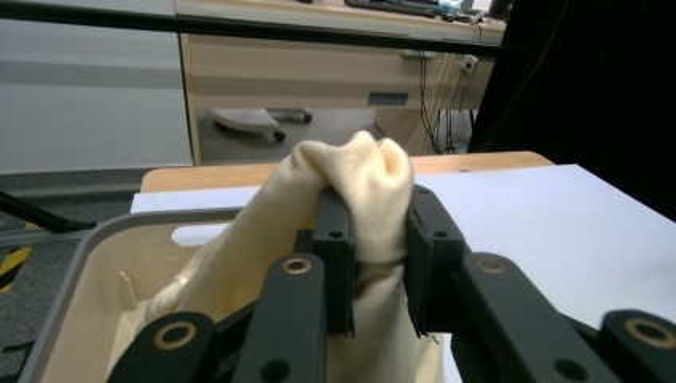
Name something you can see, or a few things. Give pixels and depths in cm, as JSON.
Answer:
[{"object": "cream cloth", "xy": [351, 198], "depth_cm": 9.1}]

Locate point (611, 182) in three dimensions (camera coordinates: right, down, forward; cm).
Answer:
(108.2, -3.6, 136.0)

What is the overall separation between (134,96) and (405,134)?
54.64 inches

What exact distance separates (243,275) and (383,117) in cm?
224.9

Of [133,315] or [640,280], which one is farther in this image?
[640,280]

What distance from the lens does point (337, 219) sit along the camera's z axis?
8.4 centimetres

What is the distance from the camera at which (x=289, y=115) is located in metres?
2.304

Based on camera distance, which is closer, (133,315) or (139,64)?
(133,315)

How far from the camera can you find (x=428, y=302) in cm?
8.1

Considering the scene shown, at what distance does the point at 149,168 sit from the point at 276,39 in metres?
0.800

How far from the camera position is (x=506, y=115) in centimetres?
154.9

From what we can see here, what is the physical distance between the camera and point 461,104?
5.967 feet

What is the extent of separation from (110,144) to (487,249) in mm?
1426

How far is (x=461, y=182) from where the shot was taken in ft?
1.918

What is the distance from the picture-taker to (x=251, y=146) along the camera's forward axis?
74.23 inches

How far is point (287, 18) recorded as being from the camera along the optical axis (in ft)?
4.291

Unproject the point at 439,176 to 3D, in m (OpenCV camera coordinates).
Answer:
(0.173, -0.026, 0.592)

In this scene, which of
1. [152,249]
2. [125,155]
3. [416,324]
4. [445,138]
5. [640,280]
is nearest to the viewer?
[416,324]
